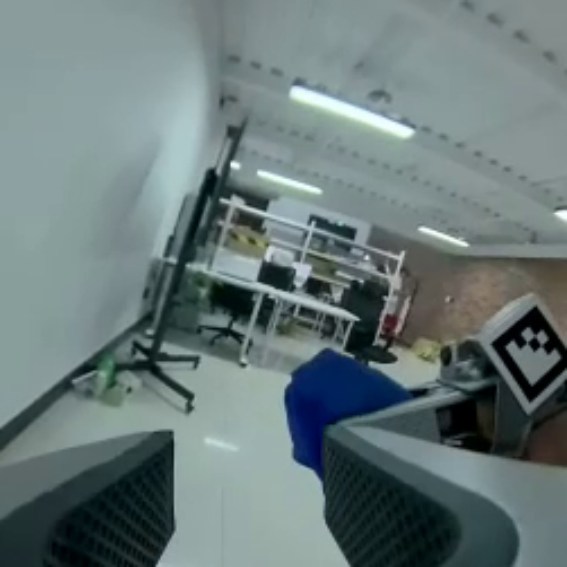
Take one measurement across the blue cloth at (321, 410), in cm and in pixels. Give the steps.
Physical size ≈ 8.5 cm
Opposite edges: (291, 438), (371, 368)
Size in pixels = √((371 - 291)² + (438 - 368)²) = 106 px
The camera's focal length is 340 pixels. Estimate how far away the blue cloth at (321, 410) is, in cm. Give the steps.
Distance from the camera = focal length · physical size / size in pixels = 340 · 8.5 / 106 = 27.3 cm
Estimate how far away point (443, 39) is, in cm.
213.5
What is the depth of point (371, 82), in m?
3.098
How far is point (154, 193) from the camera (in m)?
2.479
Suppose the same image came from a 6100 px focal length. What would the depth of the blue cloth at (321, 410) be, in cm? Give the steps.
Distance from the camera = focal length · physical size / size in pixels = 6100 · 8.5 / 106 = 489.2 cm
